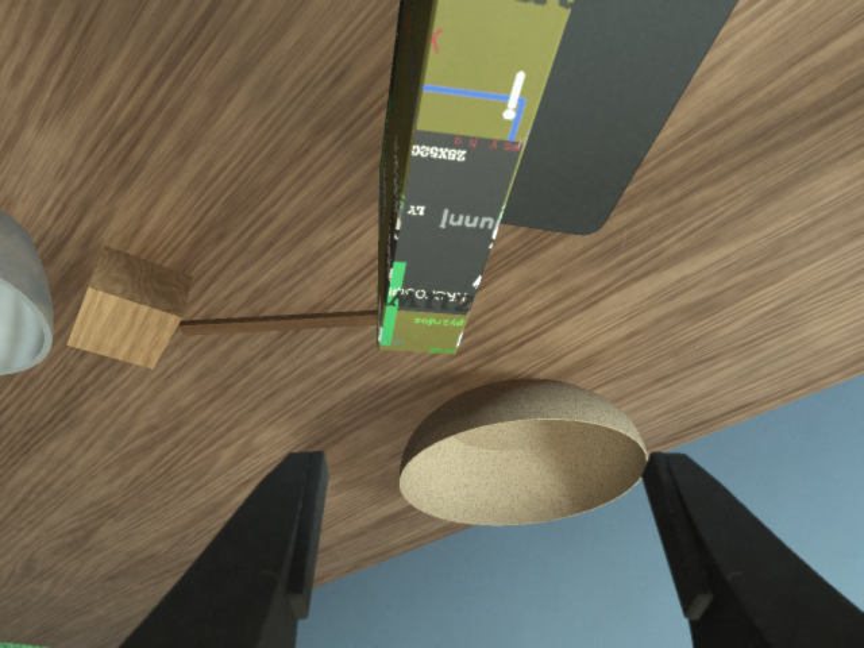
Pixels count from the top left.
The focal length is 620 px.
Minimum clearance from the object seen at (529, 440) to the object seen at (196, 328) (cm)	5.4
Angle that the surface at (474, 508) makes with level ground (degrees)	79
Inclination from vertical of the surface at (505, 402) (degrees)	14
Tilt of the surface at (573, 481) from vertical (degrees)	28
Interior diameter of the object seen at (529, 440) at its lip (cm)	15.8
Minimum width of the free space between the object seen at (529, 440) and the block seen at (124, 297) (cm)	15.2
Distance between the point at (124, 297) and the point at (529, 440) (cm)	29.4
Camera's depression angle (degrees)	38
